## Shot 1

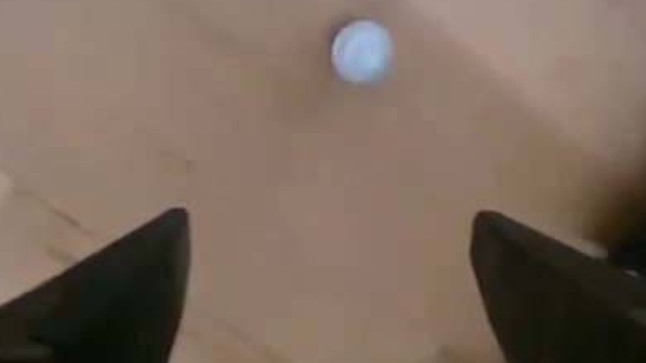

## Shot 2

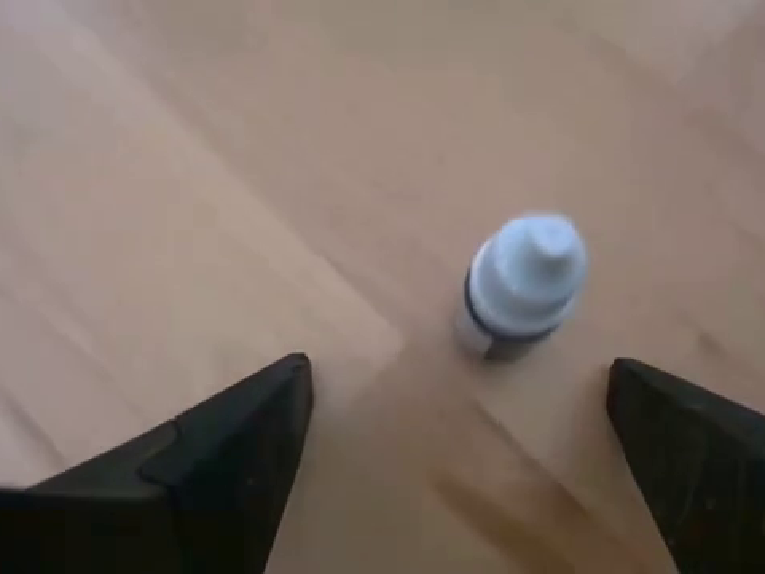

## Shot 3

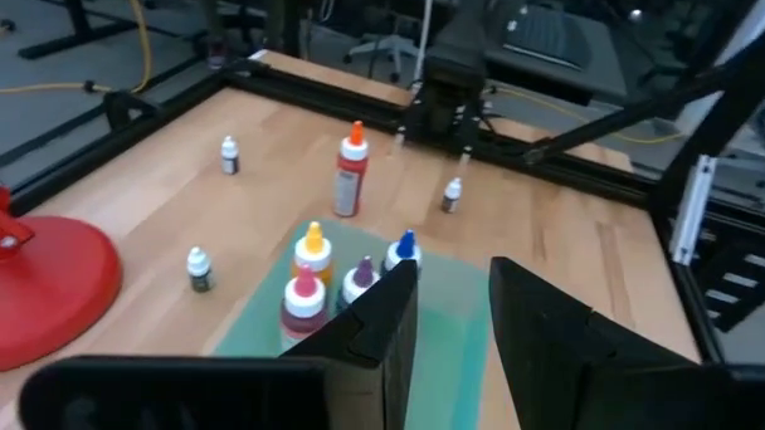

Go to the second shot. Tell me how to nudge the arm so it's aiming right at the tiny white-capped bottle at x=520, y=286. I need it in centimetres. Depth aside, aligning with the tiny white-capped bottle at x=520, y=286 needs a move of 0.5 cm right and 2.7 cm up.
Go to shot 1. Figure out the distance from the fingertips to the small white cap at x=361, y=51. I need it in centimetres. Distance from the fingertips to the small white cap at x=361, y=51: 6.9 cm.
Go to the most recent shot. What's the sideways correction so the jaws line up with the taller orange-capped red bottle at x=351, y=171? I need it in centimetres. Compared with the fingertips, the taller orange-capped red bottle at x=351, y=171 sits off to the side by 7.2 cm left.
